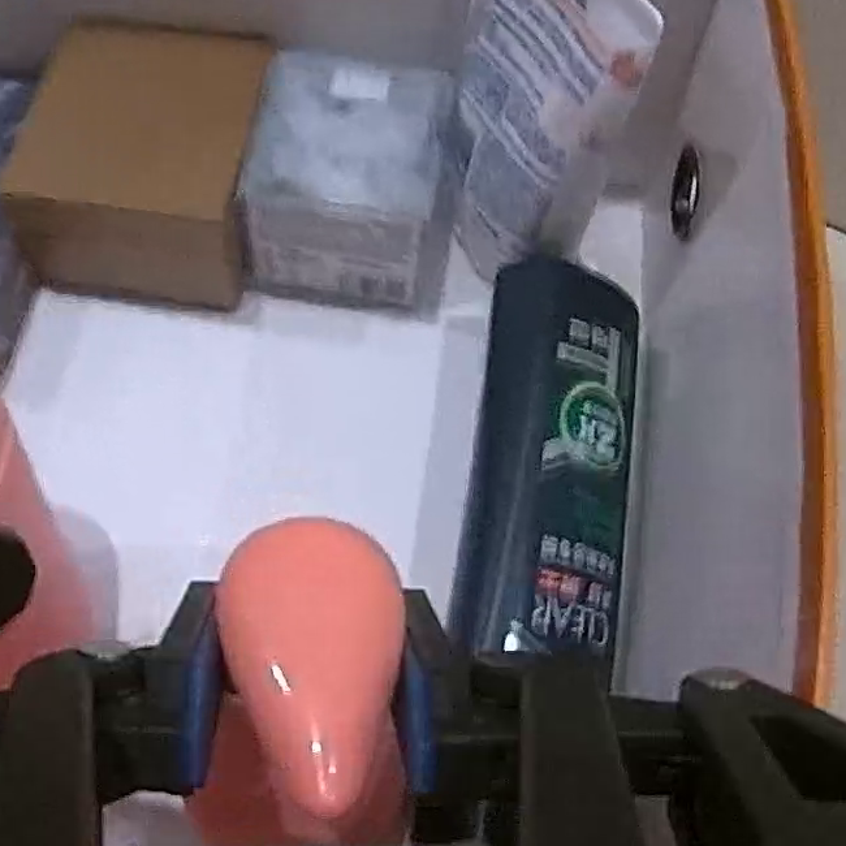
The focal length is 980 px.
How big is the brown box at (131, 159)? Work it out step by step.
Real span ≈ 7.5 cm
Edges: (115, 299), (147, 27)
Span in the image = √((147 − 115)² + (299 − 27)²) = 274 px
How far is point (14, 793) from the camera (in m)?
0.066
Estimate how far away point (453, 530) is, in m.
0.244
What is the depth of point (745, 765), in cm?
6.8
